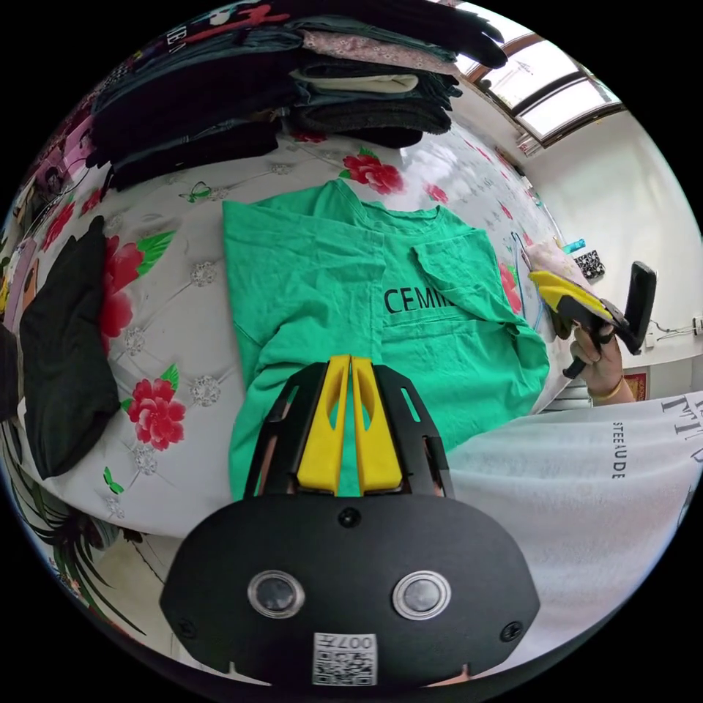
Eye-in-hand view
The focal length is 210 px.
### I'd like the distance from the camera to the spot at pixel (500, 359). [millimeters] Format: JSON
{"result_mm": 380}

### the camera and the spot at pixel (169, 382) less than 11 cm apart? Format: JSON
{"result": false}

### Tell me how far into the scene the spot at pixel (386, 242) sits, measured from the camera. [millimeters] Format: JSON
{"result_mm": 320}

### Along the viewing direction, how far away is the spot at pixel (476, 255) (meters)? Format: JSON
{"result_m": 0.408}

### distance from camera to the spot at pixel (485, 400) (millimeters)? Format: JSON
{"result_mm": 341}

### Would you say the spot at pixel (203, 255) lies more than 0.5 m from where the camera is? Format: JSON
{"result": false}

